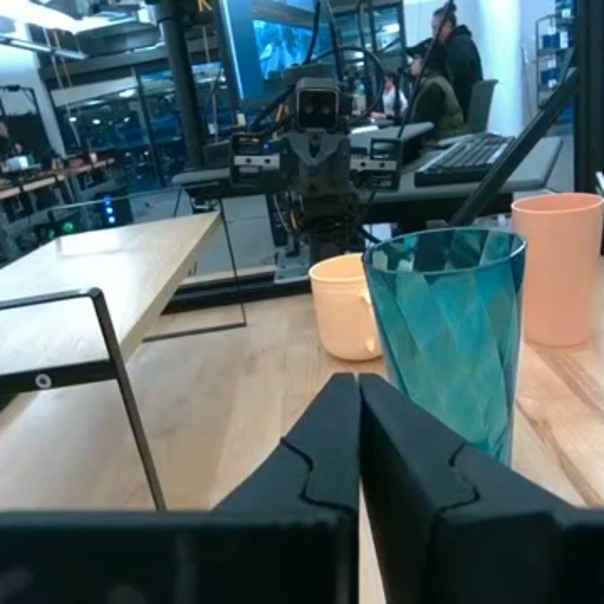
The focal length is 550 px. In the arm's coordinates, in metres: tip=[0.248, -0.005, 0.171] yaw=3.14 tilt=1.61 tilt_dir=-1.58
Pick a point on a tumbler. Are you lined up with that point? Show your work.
Tumbler: pixel (447, 338)
Going straight down, the gripper lands: below the image
Offset right in the image: about 0.052 m
Offset up in the image: about 0.162 m
Image right, in the arm's axes = (cos(yaw), sin(yaw)) = (cos(3.14), sin(3.14)) = (-1.000, 0.002)
Image up, in the arm's axes = (-sin(yaw), cos(yaw)) = (-0.002, -1.000)
Move = offset right * image right + offset up * image up = 0.052 * (-1.000, 0.002) + 0.162 * (-0.002, -1.000) = (-0.052, -0.162) m
Target = tip + move = (0.248, -0.005) + (-0.052, -0.162) = (0.196, -0.167) m
Length of the move = sqrt((-0.052)^2 + (-0.162)^2) = 0.170 m
Lined up (within 0.02 m)? 0.170 >= 0.02, so no
